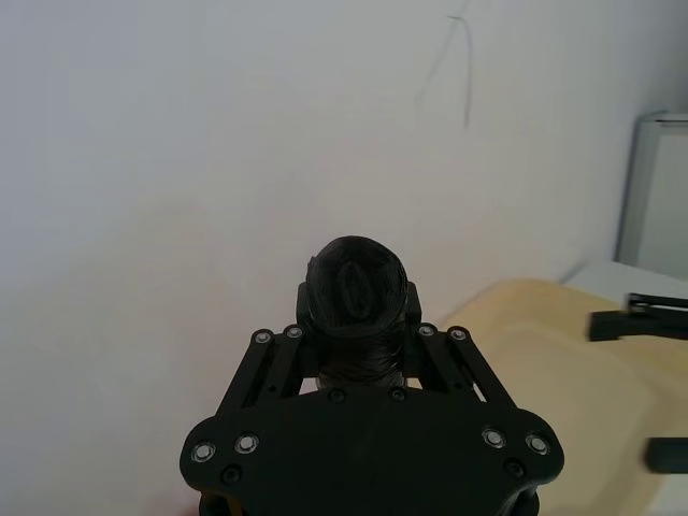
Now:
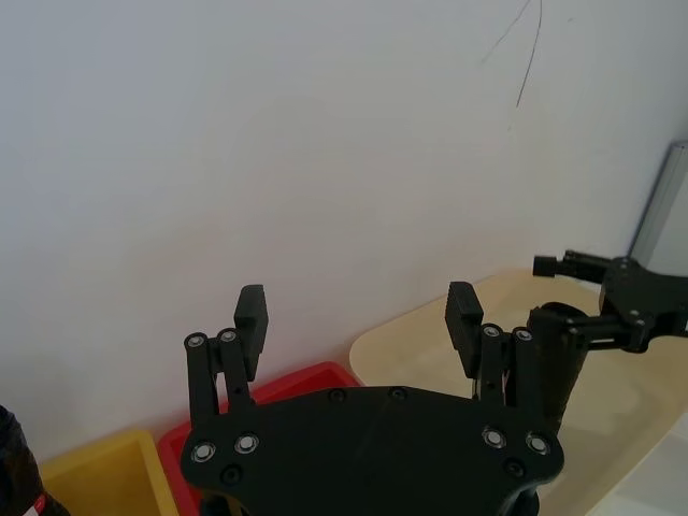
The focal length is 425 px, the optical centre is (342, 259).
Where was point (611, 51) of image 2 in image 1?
[549, 50]
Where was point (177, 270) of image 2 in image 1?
[138, 384]
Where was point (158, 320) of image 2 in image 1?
[129, 439]
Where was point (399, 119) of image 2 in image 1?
[341, 175]
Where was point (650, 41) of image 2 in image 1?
[588, 30]
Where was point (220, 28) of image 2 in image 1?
[127, 141]
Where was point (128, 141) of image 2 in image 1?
[54, 275]
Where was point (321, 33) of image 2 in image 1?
[237, 117]
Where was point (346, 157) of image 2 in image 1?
[294, 226]
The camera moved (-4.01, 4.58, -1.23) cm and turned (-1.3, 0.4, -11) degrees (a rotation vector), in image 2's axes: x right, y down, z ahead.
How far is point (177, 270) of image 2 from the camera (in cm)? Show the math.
Match in image 1: (138, 384)
Lens distortion: small
With the camera's turn undone = (138, 384) rotated by (1.3, -0.4, 11) degrees = (116, 333)
Parallax in y = 333 - 270 = 63 px
Pixels from centre = 333 - 259 = 74 px
Depth = (focal length * move down - pixels from centre * move ahead) / parallax = (425 * 4.58 - 74 * (-1.23)) / 63 = (1946.5 - (-91.02)) / 63 = 2037.52 / 63 = 32.3 cm
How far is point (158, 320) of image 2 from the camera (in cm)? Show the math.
Match in image 1: (129, 439)
Lens distortion: small
With the camera's turn undone = (129, 439) rotated by (1.3, -0.4, 11) degrees = (98, 385)
Parallax in y = 385 - 320 = 65 px
Pixels from centre = 385 - 259 = 126 px
Depth = (focal length * move down - pixels from centre * move ahead) / parallax = (425 * 4.58 - 126 * (-1.23)) / 65 = (1946.5 - (-154.98)) / 65 = 2101.48 / 65 = 32.3 cm
